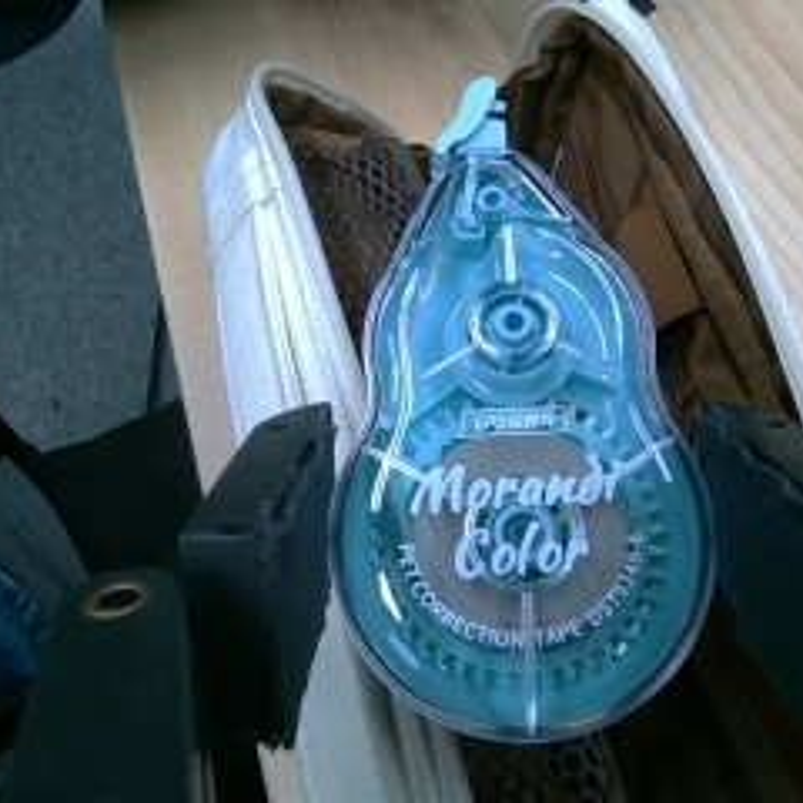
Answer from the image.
[request] Which is nearer to bumping into the top border of the picture: the pouch or the teal correction tape dispenser?
[reply] The pouch.
[request] To focus on the teal correction tape dispenser instead of the pouch, should a photographer set the lens nearer or farther?
[reply] Nearer.
[request] Which would survive longer if the image were gradually cropped from the right: the teal correction tape dispenser or the pouch?
[reply] The pouch.
[request] A person stands opposite the camera, facing it. Is 'reach left from the pouch' the right advice for getting the teal correction tape dispenser?
[reply] Yes.
